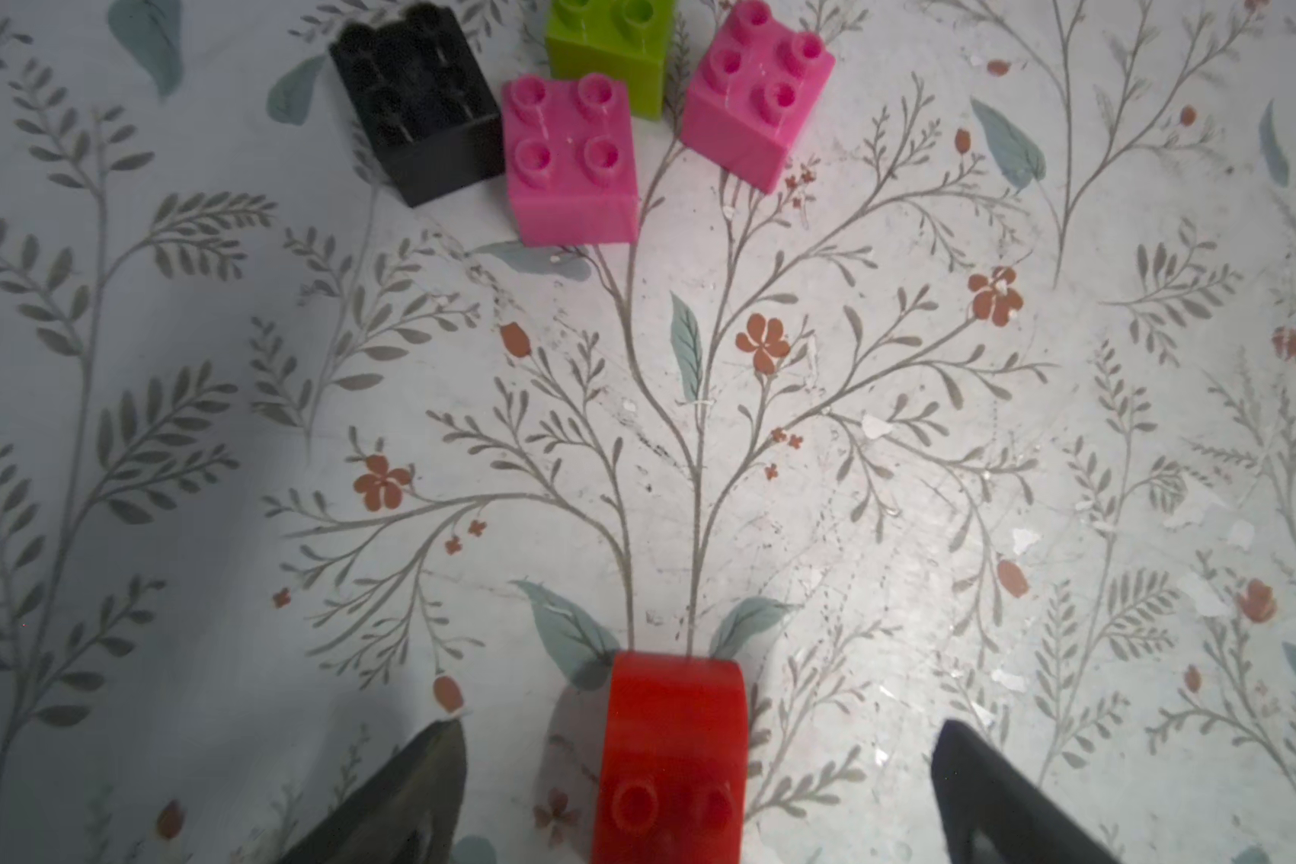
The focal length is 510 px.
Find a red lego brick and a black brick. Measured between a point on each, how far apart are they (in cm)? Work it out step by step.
Red lego brick: at (670, 785), depth ≈ 10.7 cm
Black brick: at (418, 104), depth ≈ 12.5 cm
Difference in the image plane ≈ 15.8 cm
Depth difference = 12.5 − 10.7 = 1.8 cm
Straight-line distance = √(difference in the image plane² + depth difference²) = √(15.8² + 1.8²) = 15.9 cm
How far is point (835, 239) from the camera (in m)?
0.155
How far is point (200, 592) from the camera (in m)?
0.121
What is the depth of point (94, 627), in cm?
11.7
